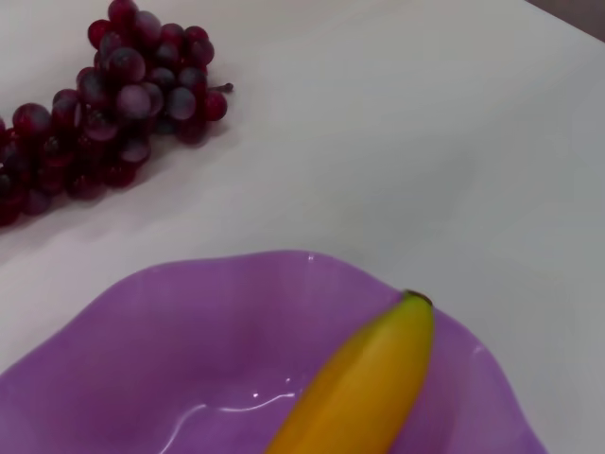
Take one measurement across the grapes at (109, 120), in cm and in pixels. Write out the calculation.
Physical span ≈ 16.4 cm
Opposite edges: (10, 224), (199, 27)
Span in the image = sqrt((199 - 10)^2 + (224 - 27)^2) = 273 px
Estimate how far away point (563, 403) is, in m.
0.26
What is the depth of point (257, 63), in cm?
40.0
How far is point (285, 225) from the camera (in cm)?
31.8
